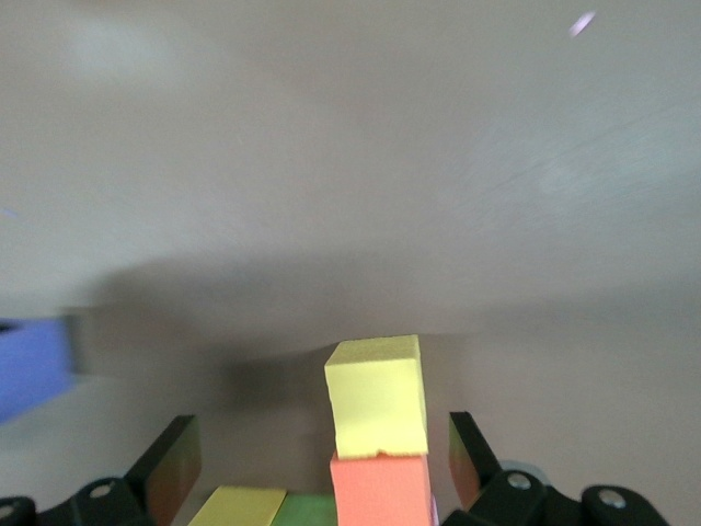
Out of the point at (x=105, y=467) and the point at (x=508, y=392), closest to the camera is the point at (x=508, y=392).
Out of the point at (x=92, y=510) and the point at (x=222, y=195), closest to the camera is the point at (x=92, y=510).
Out of the point at (x=177, y=71) and the point at (x=604, y=44), closest to the camera is the point at (x=604, y=44).
